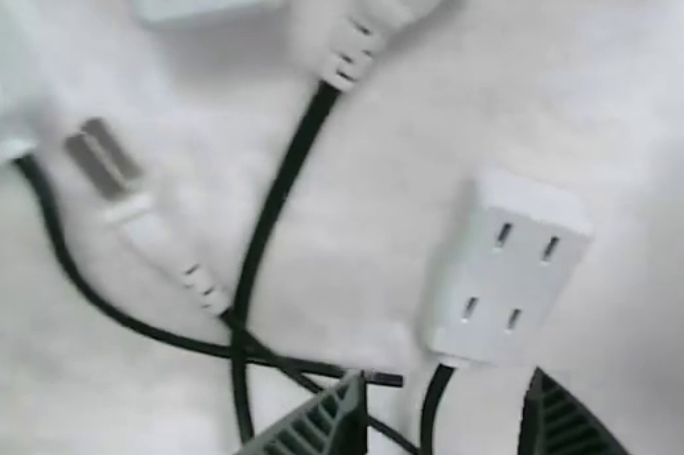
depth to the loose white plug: 5.4 in.
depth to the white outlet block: 6.1 in.
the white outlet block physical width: 1.3 in.
